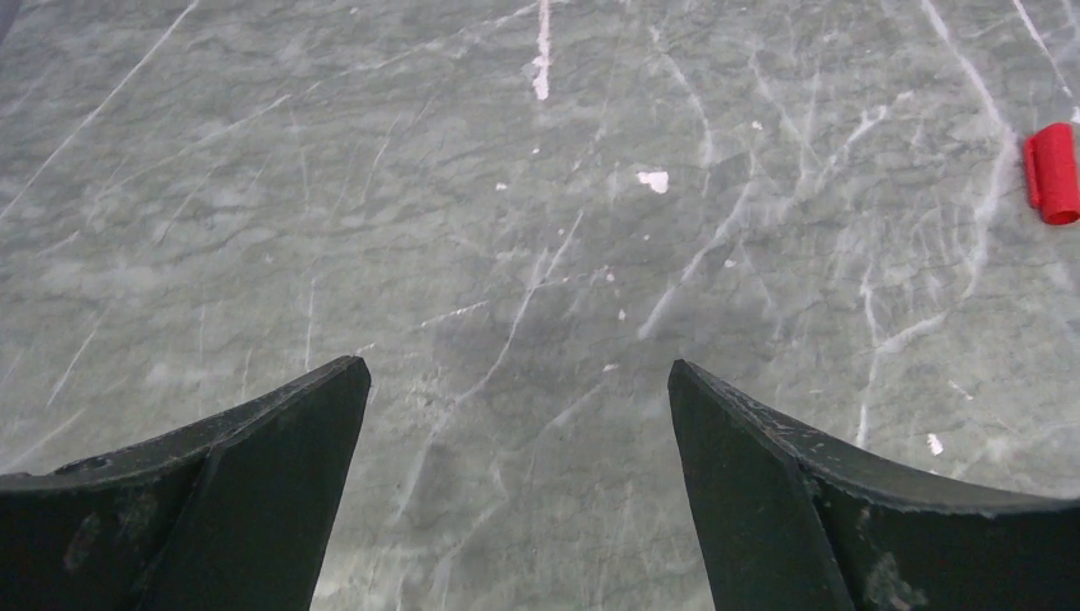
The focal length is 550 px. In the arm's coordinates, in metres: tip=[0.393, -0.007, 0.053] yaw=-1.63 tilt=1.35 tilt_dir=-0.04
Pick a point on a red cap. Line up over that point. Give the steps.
Red cap: at (1047, 147)
Where the gripper would land: (529, 418)
Gap right in the image ≈ 0.202 m
Gap up in the image ≈ 0.103 m
Image right, in the arm's axes = (cos(yaw), sin(yaw)) = (cos(-1.63), sin(-1.63)) = (-0.059, -0.998)
Image up, in the arm's axes = (-sin(yaw), cos(yaw)) = (0.998, -0.059)
Move = gap right × image right + gap up × image up = 0.202 × (-0.059, -0.998) + 0.103 × (0.998, -0.059) = (0.091, -0.208) m
New position = tip + move = (0.393, -0.007) + (0.091, -0.208) = (0.484, -0.215) m
Length of the move = √(0.091² + (-0.208)²) = 0.227 m
Already lined up (within 0.02 m)? 0.227 ≥ 0.02, so no
